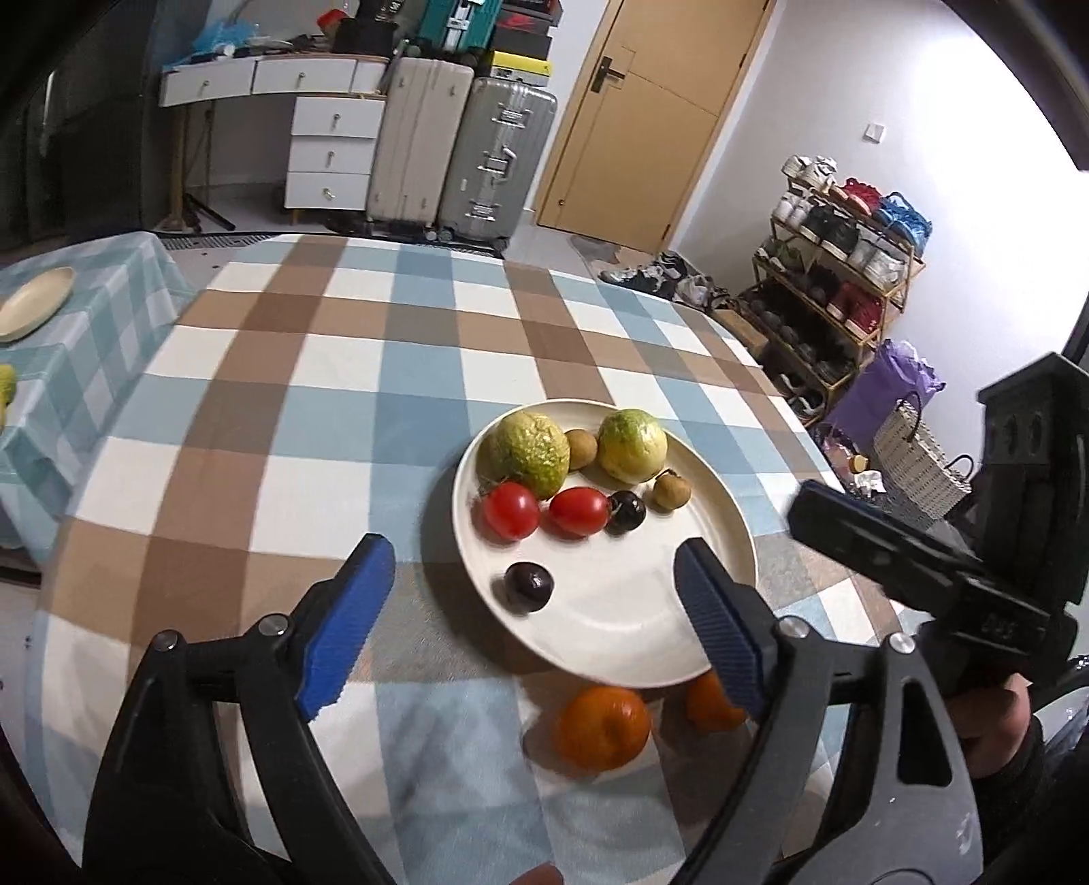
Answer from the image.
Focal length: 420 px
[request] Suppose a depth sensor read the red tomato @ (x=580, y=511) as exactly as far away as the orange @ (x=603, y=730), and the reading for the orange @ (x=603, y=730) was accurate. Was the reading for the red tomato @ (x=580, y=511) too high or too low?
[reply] Too low
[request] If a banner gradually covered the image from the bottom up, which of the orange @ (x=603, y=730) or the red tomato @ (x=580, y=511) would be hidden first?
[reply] The orange
